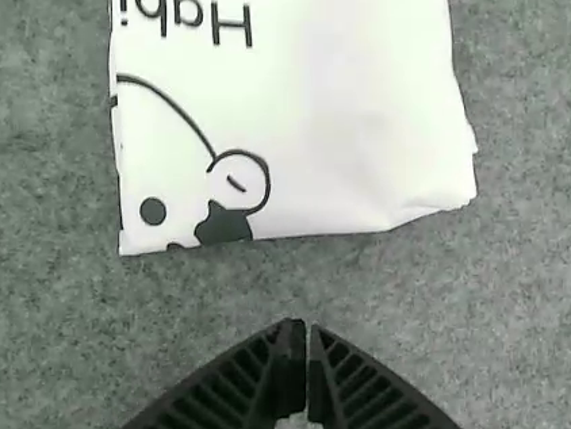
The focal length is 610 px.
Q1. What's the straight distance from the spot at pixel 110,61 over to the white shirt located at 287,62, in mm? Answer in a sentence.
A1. The spot at pixel 110,61 and the white shirt located at 287,62 sit about 72 mm from each other.

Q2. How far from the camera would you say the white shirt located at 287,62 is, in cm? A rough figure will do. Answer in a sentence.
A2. Relative to the camera, the white shirt located at 287,62 sits at a depth of 26 cm.

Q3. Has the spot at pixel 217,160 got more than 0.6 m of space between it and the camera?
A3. No.

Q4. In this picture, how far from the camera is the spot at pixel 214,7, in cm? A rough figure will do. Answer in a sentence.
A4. From the lens, the spot at pixel 214,7 is about 26 cm away.

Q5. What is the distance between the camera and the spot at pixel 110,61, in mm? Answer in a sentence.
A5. From where the picture was taken, the spot at pixel 110,61 is about 262 mm away.

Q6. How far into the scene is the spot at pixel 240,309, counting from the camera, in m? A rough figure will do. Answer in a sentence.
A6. The range from the camera to the spot at pixel 240,309 is 0.26 m.

